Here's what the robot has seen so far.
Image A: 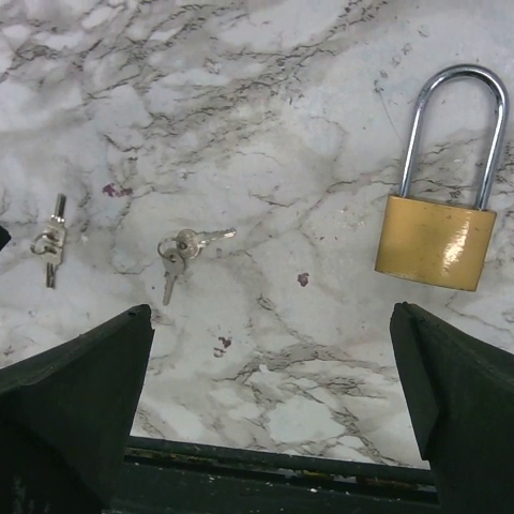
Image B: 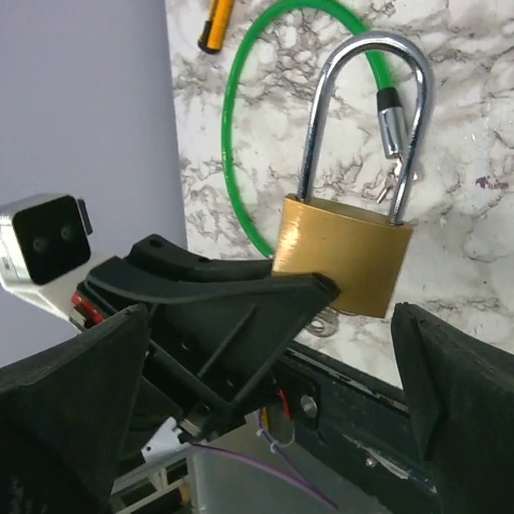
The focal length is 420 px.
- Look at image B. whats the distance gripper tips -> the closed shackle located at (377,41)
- about 4.2 inches
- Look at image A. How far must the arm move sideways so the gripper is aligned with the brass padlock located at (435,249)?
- right by 3.3 inches
